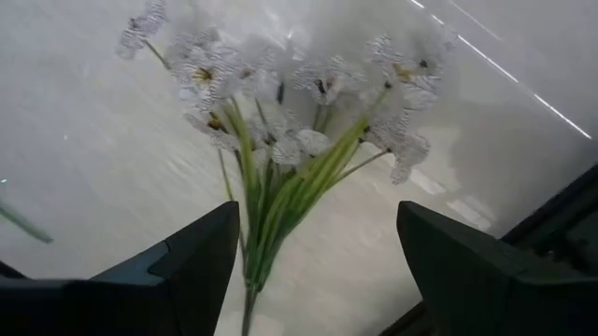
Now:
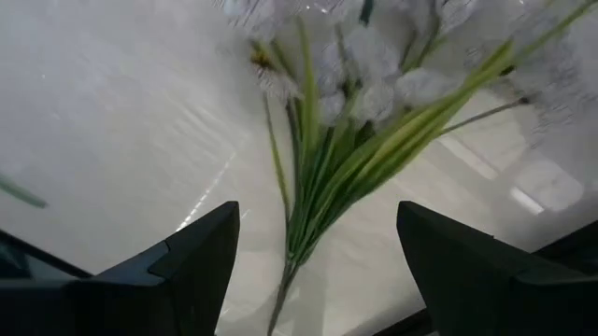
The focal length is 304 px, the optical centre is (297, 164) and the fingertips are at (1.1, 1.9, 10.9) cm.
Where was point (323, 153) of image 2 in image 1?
[264, 190]
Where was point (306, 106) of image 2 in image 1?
[243, 156]
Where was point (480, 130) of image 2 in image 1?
[375, 168]
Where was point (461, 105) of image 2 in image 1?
[350, 152]
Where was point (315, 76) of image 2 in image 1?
[248, 135]
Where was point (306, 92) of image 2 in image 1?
[242, 146]
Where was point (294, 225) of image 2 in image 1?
[249, 252]
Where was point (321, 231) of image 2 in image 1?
[271, 257]
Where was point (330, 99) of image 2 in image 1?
[259, 151]
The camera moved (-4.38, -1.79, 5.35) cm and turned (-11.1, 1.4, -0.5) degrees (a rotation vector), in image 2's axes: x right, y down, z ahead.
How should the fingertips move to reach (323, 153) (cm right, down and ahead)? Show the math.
Same point in image 1: (264, 190)
Lens distortion: small
Without the rotation = (264, 190) rotated by (11.1, -1.4, 0.5) degrees = (256, 131)
Shift in x = 256 - 323 = -67 px
Pixels from centre = 256 - 297 = -41 px
Depth = (focal length * move right - pixels from centre * move ahead) / shift = (304 * (-4.38) - (-41) * 5.35) / (-67) = (-1331.52 - (-219.35)) / (-67) = -1112.17 / (-67) = 16.6 cm
Right of the camera = (x - centre x) * depth / focal length = (323 - 297) * 16.6 / 304 = 1.4 cm
Down from the camera = (y - centre y) * depth / focal length = (153 - 164) * 16.6 / 304 = -0.6 cm
Offset = (right, down, depth) - fingertips = (1.4, -0.6, 16.6) - (1.1, 1.9, 10.9) = (0.3, -2.5, 5.7) cm
Between the fingers? no
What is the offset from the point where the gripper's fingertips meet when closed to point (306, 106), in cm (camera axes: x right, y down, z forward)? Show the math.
Same point in image 1: (243, 156)
Lens distortion: small
Without the rotation = (243, 156) rotated by (11.1, -1.4, 0.5) degrees = (234, 95)
Shift in x = 234 - 306 = -72 px
Pixels from centre = 234 - 297 = -63 px
Depth = (focal length * move right - pixels from centre * move ahead) / shift = (304 * (-4.38) - (-63) * 5.35) / (-72) = (-1331.52 - (-337.05)) / (-72) = -994.47 / (-72) = 13.8 cm
Right of the camera = (x - centre x) * depth / focal length = (306 - 297) * 13.8 / 304 = 0.4 cm
Down from the camera = (y - centre y) * depth / focal length = (106 - 164) * 13.8 / 304 = -2.6 cm
Offset = (right, down, depth) - fingertips = (0.4, -2.6, 13.8) - (1.1, 1.9, 10.9) = (-0.7, -4.5, 2.9) cm
Between the fingers? no
